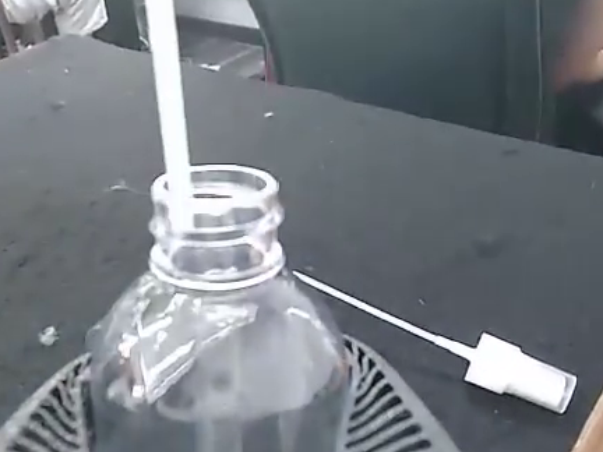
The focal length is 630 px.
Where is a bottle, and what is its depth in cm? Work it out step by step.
Position in the image: (221, 374)
Endpoints: (91, 376), (351, 376)
Size in the image = 351 - 91 = 260 px
True size ≈ 4.4 cm
Distance = focal length × true size / size in the image = 630 × 4.4 / 260 = 10.7 cm
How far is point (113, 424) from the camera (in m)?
0.104
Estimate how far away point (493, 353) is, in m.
0.276
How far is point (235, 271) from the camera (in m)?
0.098
